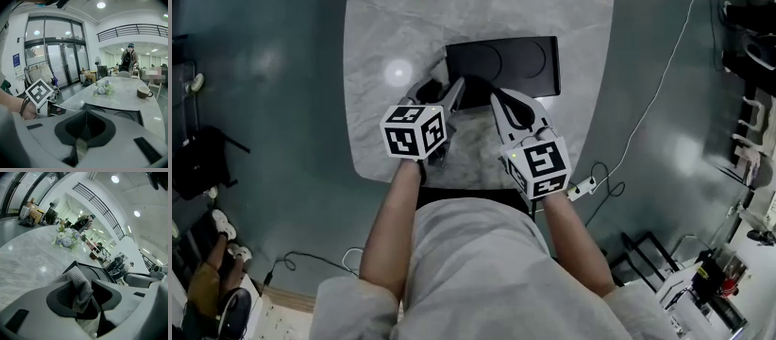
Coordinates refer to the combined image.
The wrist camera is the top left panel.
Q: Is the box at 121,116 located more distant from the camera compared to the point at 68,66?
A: No.
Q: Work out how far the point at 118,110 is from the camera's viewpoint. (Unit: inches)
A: It's about 6.1 inches away.
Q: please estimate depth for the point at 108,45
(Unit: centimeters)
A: It's about 285.6 centimeters away.
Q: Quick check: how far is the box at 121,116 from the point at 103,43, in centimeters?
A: 446.8 centimeters
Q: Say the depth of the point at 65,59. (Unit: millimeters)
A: Somewhere near 2396 millimeters.
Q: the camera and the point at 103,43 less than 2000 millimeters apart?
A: No.
